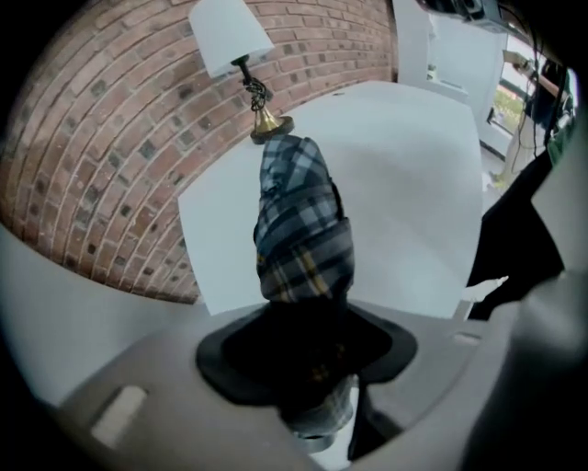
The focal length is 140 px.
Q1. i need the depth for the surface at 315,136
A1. 0.288m

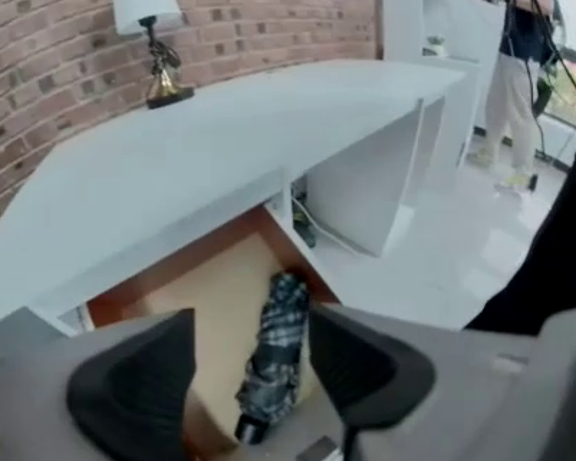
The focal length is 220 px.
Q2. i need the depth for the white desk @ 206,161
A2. 0.189m

